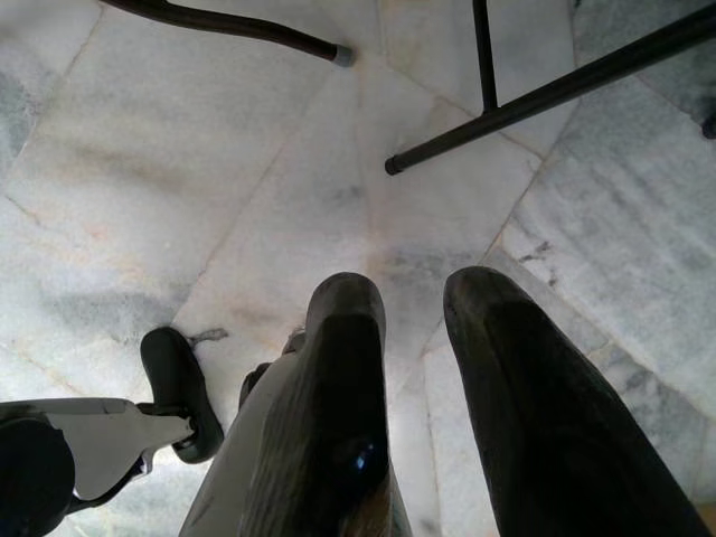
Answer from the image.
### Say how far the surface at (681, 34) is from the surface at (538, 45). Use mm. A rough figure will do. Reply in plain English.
372 mm

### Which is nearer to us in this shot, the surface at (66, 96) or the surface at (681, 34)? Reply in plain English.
the surface at (681, 34)

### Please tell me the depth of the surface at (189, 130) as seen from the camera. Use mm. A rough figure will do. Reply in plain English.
That's 639 mm.

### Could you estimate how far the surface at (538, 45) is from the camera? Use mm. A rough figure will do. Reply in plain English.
I'd estimate 635 mm.

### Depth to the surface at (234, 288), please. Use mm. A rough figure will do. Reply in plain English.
Roughly 645 mm.

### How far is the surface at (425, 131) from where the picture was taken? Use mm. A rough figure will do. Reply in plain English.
It's about 634 mm away.

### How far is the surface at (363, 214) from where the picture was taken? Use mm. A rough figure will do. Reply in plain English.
The depth is 639 mm.

